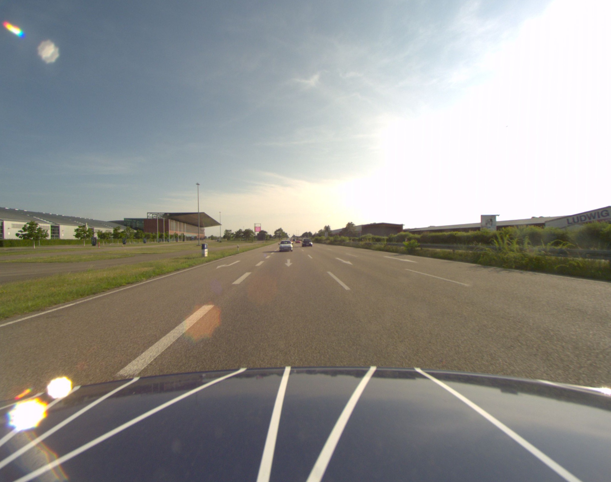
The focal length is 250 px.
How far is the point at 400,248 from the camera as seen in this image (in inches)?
962

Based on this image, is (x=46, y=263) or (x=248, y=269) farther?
(x=46, y=263)

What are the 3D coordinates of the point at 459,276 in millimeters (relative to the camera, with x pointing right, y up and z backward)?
(5755, -1363, -10011)

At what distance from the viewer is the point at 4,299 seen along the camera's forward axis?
7.47 m

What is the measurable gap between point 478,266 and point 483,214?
5459 cm

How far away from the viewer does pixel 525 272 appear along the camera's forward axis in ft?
34.4

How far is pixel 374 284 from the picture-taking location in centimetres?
889

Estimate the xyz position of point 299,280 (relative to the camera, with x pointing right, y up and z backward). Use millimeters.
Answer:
(-283, -1558, -9859)

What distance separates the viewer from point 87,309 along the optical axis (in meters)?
6.20

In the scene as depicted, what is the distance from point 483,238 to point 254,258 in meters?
40.9

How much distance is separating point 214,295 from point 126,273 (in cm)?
864

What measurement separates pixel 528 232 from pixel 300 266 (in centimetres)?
3480

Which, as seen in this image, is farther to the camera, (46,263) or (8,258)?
(8,258)

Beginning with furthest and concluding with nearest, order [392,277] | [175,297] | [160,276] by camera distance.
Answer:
[160,276] → [392,277] → [175,297]

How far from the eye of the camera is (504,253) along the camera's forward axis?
1274 centimetres

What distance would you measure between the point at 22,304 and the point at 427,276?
43.9 ft

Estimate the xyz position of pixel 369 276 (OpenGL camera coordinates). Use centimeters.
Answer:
(262, -145, -1074)

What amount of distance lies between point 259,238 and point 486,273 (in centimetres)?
7118

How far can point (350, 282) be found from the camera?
30.1 feet

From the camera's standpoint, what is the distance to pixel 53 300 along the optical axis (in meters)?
7.13

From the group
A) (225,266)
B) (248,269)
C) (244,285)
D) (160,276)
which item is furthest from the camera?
(225,266)

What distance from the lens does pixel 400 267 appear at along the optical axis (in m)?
13.1

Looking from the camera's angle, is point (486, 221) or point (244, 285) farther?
point (486, 221)
